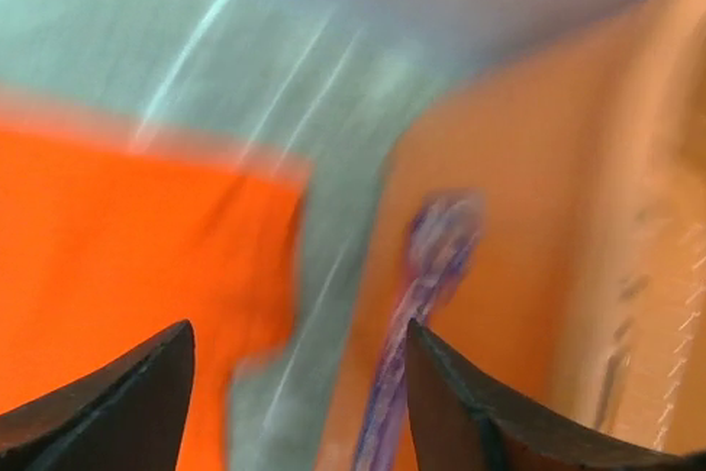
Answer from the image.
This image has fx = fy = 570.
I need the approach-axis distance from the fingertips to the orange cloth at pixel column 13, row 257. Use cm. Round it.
7 centimeters
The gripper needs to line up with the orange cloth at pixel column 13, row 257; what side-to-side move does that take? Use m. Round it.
0.12 meters to the left
